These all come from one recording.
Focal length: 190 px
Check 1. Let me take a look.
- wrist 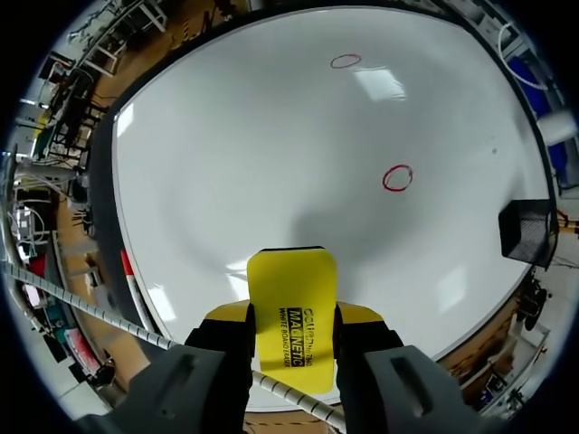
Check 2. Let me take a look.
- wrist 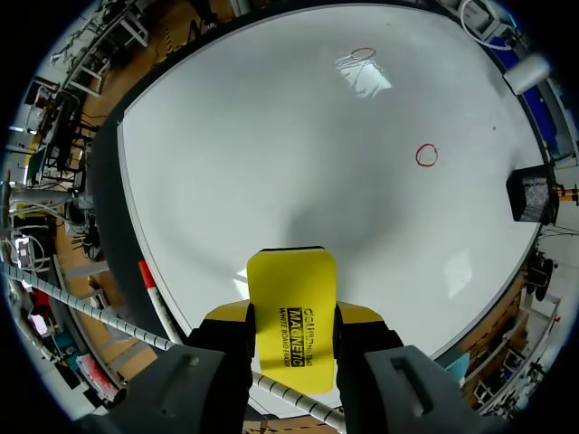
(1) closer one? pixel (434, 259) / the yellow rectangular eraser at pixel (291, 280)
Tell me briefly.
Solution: The yellow rectangular eraser at pixel (291, 280).
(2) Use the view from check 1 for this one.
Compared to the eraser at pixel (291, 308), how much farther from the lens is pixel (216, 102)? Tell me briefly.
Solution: Just about 3.5 in.
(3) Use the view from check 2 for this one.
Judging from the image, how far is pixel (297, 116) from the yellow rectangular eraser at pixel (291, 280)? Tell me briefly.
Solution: Around 6.3 in, point to point.
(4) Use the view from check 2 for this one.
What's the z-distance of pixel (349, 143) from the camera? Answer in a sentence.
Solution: It's roughly 6.8 in from the lens.
